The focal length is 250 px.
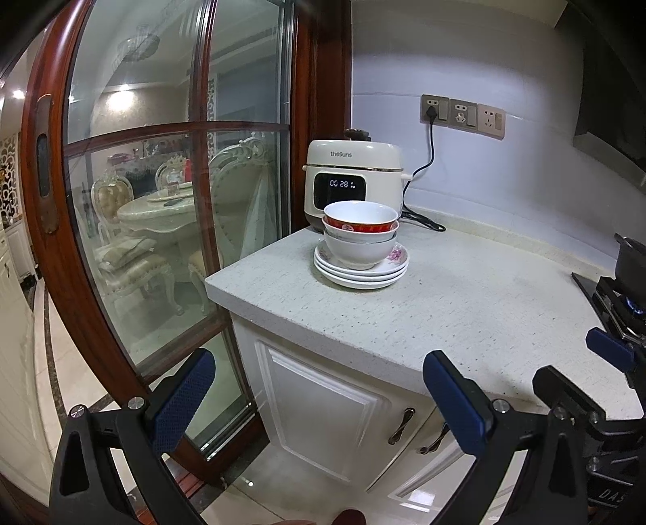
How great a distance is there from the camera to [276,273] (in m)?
0.399

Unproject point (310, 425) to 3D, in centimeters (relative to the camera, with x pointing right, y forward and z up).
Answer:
(-1.8, 46.2, -31.4)

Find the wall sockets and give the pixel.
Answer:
(462, 115)

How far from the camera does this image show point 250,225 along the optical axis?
0.654m

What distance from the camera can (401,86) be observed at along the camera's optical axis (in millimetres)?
550

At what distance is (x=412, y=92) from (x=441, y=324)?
0.660 meters

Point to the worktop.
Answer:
[464, 306]

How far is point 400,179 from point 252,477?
3.289ft

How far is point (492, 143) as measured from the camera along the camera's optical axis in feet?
1.598

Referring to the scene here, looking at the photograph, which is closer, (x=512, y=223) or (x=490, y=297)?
(x=490, y=297)

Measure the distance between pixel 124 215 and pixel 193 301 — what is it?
0.879 ft

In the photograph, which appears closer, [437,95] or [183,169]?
[183,169]

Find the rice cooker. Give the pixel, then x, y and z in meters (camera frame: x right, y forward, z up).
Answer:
[354,177], at (0.069, 0.454, 0.191)

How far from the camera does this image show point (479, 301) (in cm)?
33.1

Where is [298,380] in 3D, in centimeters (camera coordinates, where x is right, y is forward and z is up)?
(-3.5, 39.2, -17.3)

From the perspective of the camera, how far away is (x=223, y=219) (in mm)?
565

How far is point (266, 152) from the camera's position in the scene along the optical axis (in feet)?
2.016

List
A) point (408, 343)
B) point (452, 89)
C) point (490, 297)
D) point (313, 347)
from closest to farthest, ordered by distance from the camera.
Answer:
point (408, 343)
point (313, 347)
point (490, 297)
point (452, 89)

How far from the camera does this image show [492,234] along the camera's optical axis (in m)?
0.586

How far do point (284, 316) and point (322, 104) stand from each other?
27.01 inches
